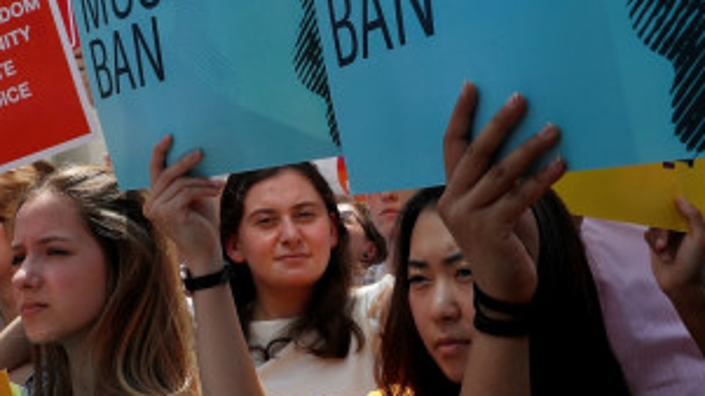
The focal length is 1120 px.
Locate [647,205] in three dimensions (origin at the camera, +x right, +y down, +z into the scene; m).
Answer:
(0.51, 0.01, 2.02)

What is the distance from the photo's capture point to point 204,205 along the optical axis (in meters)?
2.15

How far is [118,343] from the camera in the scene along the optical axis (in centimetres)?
242

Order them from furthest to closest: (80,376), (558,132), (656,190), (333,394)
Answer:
(333,394), (80,376), (656,190), (558,132)

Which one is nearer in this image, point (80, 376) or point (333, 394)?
point (80, 376)

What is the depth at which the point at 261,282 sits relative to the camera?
352cm

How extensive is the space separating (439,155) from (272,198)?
2060 millimetres

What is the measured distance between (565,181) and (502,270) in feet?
2.08

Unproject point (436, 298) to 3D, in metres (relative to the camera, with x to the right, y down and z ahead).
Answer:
(0.15, 0.18, 2.12)

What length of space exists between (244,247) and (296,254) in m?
0.19

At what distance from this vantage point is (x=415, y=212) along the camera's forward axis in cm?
224

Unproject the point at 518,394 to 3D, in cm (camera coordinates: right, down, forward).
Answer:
(19, 22, 134)

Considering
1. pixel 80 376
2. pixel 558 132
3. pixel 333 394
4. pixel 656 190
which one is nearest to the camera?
pixel 558 132

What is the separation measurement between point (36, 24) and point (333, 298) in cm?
122

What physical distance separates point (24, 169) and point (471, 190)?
2.80 m

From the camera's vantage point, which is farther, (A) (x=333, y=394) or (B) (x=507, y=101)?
(A) (x=333, y=394)

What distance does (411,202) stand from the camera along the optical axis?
2.27 meters

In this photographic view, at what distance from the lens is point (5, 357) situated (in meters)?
3.27

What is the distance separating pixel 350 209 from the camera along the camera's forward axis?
4.64 meters

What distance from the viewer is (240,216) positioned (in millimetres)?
3555

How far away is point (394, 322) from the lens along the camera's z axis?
7.53 ft

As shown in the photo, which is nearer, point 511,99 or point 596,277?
point 511,99

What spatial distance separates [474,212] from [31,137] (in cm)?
206
